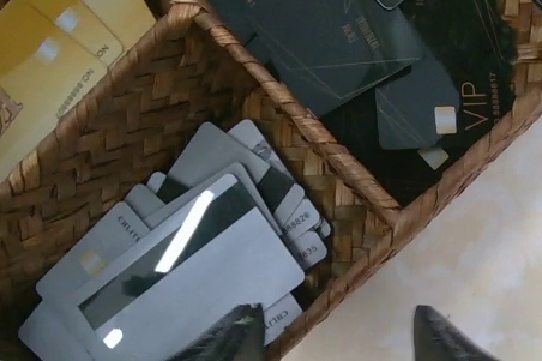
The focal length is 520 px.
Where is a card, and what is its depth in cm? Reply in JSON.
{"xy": [212, 263], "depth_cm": 20.9}
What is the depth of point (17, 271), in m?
0.195
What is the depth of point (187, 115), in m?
0.204
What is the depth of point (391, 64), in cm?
20.5
